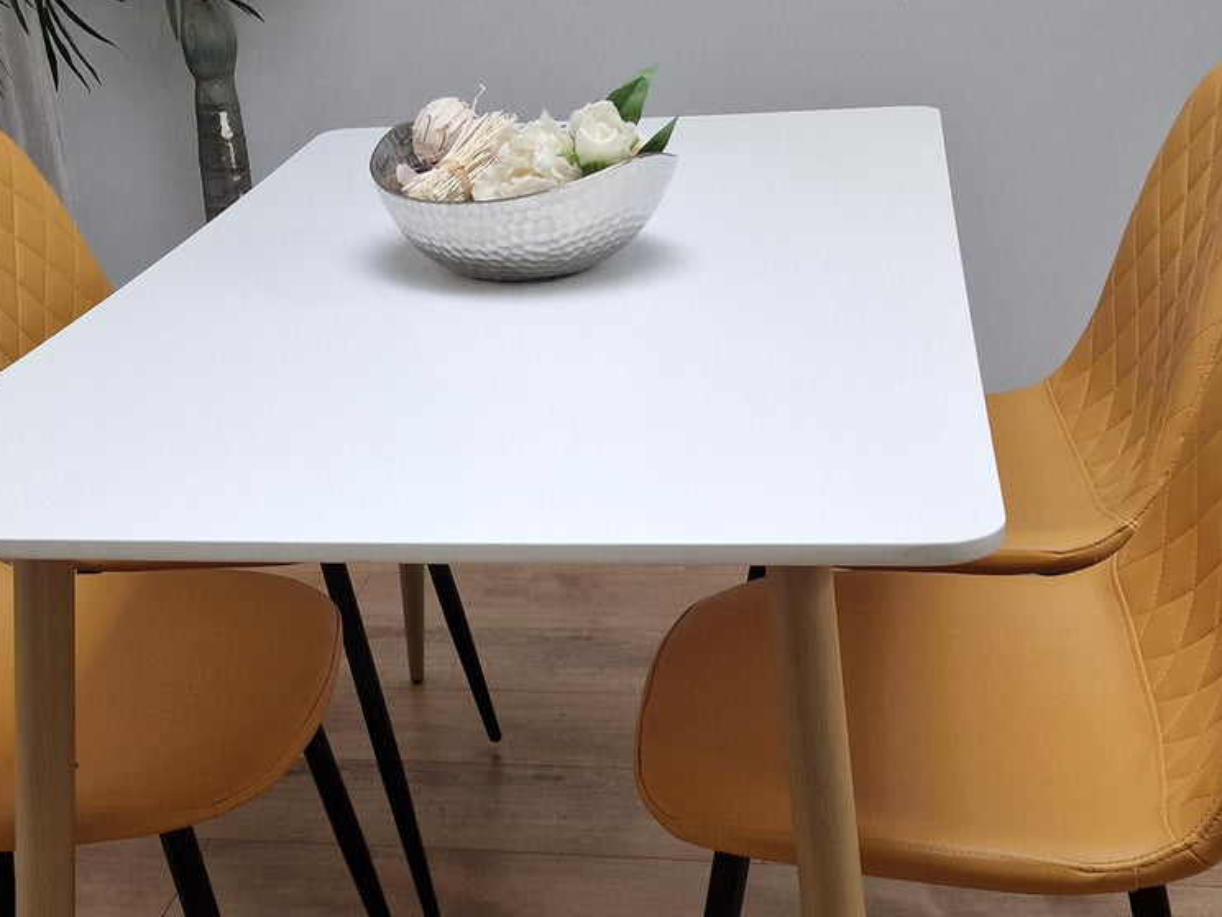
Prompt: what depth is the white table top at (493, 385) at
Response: Looks like 159.8 centimeters.

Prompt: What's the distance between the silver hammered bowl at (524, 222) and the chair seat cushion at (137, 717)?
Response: 46.5 centimeters

